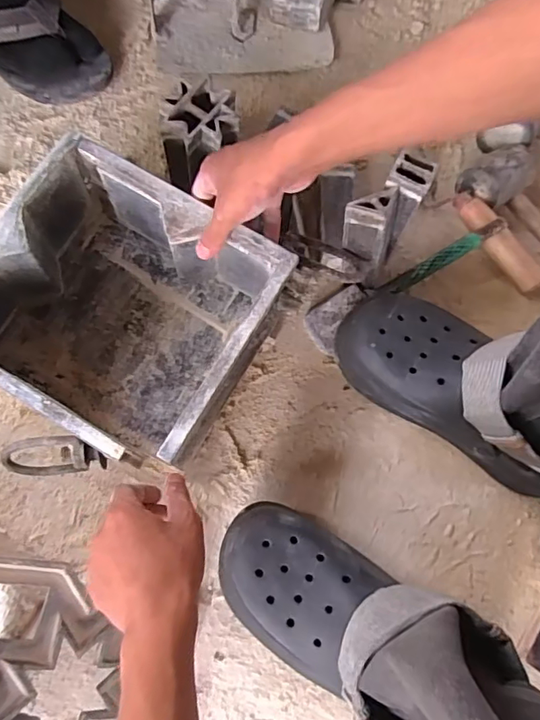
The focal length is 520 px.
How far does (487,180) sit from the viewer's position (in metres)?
0.60

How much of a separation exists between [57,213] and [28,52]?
0.25 meters

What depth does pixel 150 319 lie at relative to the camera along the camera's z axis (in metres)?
0.56

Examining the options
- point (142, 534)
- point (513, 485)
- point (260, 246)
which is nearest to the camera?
point (142, 534)

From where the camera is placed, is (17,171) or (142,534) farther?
(17,171)

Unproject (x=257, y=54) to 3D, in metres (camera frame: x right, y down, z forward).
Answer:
(-0.017, -0.387, 0.671)

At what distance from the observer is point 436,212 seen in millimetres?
647

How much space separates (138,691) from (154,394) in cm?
31.9

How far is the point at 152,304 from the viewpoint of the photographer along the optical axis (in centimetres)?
56.9

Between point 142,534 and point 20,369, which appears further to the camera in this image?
point 20,369

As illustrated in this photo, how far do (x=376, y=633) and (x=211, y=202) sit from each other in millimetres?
376

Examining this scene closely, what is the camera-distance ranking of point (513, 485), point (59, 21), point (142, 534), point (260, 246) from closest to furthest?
point (142, 534) → point (260, 246) → point (513, 485) → point (59, 21)

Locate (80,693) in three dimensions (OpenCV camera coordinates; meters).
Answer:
(-0.179, 0.315, 0.469)

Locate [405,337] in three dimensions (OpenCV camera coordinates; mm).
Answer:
(131, -21, 511)

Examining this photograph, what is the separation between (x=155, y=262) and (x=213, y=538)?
1.005 feet

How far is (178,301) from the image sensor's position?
572mm

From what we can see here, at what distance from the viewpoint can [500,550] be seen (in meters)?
0.53

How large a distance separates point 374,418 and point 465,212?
262 mm

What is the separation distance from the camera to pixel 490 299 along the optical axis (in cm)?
61.0

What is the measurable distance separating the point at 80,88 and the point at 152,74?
0.09 metres

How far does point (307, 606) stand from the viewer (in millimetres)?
439

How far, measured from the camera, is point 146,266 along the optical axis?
1.893ft
